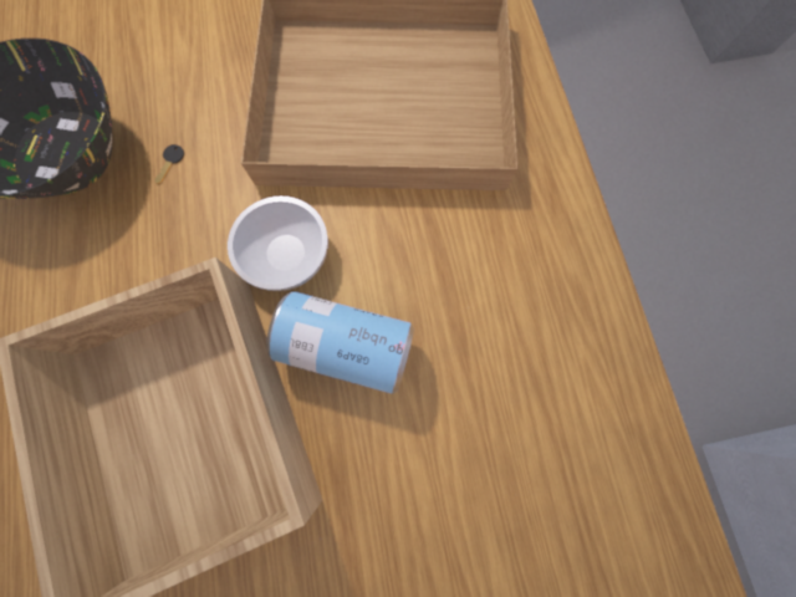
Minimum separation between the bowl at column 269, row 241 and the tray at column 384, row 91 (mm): 31
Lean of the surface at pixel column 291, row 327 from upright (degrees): 84
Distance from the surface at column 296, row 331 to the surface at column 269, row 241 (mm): 134
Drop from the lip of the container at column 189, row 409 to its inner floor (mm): 70
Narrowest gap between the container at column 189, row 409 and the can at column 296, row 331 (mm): 6
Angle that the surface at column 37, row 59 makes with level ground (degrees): 63
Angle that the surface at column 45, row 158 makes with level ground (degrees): 0
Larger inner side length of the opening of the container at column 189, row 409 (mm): 209
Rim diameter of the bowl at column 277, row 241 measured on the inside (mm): 88
